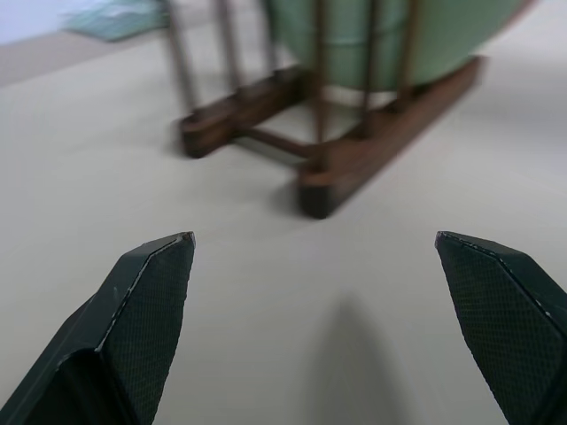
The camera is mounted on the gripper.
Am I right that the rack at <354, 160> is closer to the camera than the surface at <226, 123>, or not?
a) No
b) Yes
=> b)
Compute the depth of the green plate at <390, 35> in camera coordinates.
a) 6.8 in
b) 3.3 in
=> a)
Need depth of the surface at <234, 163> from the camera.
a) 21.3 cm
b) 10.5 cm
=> a)
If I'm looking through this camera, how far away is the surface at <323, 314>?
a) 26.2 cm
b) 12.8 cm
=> b)
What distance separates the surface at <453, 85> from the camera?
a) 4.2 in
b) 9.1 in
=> b)
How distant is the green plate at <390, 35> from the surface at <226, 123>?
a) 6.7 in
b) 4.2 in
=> b)
